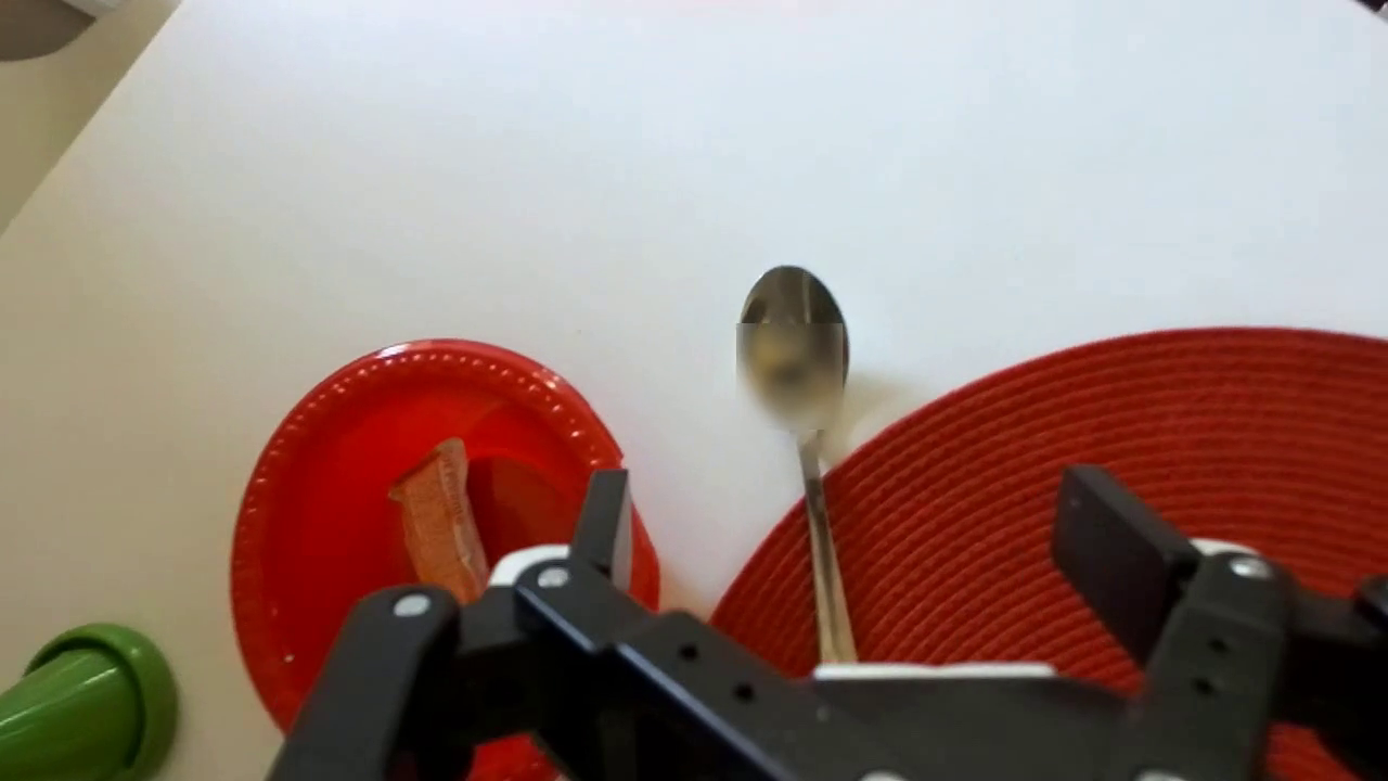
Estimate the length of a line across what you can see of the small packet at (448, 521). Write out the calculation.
Actual span: about 2.5 cm
Edges: (404, 530), (473, 517)
Span in pixels = sqrt((473 - 404)^2 + (530 - 517)^2) = 70 px
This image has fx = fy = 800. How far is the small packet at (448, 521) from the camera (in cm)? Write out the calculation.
Depth = focal length * actual span / span in pixels = 800 * 2.5 / 70 = 28.6 cm
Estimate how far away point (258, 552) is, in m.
0.268
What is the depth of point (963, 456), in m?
0.261
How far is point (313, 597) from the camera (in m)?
0.277
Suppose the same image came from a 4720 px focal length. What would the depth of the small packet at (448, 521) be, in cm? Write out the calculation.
Depth = focal length * actual span / span in pixels = 4720 * 2.5 / 70 = 168.6 cm
